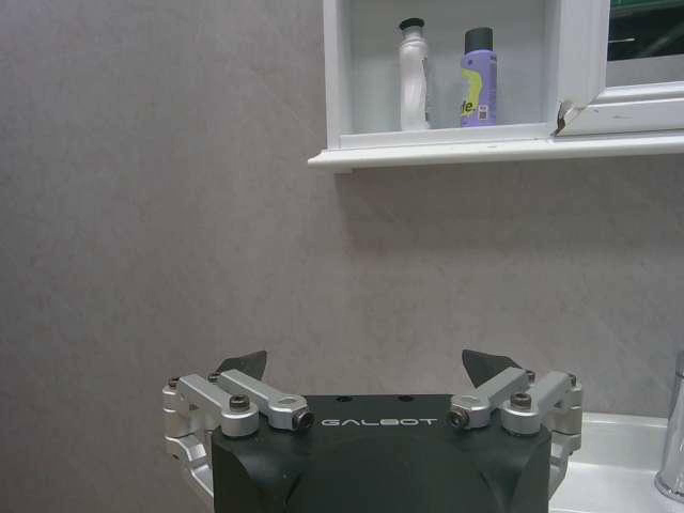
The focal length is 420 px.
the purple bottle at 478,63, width 1.6 inches
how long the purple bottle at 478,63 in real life 4.7 inches
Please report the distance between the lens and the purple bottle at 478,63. 20.0 inches
